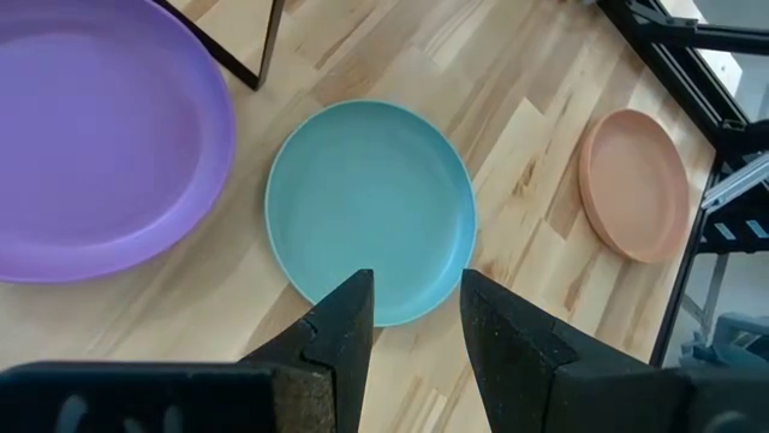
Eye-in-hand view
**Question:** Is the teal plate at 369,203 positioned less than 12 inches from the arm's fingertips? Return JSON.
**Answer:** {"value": true}

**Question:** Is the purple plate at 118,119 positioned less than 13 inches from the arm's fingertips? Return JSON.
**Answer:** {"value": true}

